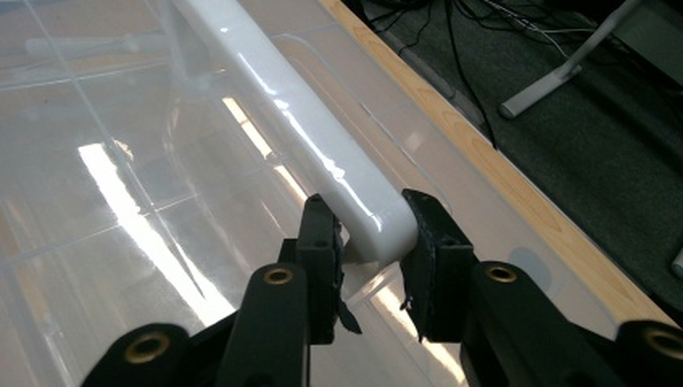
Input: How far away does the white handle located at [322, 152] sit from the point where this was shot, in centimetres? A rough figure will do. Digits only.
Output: 9
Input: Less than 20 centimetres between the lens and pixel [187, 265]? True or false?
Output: False
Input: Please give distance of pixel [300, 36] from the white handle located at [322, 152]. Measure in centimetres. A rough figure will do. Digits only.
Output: 39
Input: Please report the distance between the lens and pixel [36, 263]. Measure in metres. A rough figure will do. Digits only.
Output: 0.28
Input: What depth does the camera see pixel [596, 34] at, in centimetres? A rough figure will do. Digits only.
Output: 127
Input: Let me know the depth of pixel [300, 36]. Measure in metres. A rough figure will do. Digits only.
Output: 0.43
